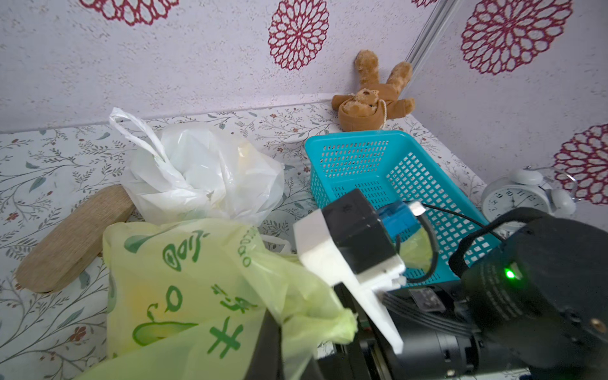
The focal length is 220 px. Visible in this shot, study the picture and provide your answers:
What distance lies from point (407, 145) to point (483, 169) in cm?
35.3

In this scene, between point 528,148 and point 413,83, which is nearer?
point 528,148

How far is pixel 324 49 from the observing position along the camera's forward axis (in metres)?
0.602

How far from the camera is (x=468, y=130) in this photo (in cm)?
69.3

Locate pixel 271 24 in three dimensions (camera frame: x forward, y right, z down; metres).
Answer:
(0.489, -0.077, -0.357)

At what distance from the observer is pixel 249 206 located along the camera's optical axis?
0.324 meters

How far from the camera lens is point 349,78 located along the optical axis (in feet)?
2.363

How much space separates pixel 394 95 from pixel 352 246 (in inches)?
25.23

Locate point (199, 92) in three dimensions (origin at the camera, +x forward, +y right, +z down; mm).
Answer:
(515, -260, -227)

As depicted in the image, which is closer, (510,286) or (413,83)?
(510,286)

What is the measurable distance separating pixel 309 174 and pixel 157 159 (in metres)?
0.300

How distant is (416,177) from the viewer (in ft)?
1.586

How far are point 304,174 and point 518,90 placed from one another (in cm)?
58.0

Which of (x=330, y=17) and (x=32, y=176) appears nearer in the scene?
(x=32, y=176)

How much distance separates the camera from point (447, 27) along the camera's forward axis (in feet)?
2.226

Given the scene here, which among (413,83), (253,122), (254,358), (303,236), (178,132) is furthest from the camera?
(413,83)

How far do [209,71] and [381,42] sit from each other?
1.711ft

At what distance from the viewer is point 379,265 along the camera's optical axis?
0.334 feet

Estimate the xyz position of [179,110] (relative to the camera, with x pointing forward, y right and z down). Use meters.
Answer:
(0.519, -0.314, -0.188)

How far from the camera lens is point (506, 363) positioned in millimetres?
137

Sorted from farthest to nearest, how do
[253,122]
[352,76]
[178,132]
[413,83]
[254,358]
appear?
[413,83], [352,76], [253,122], [178,132], [254,358]

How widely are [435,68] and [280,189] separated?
689mm

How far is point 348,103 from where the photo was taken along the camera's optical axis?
1.917ft
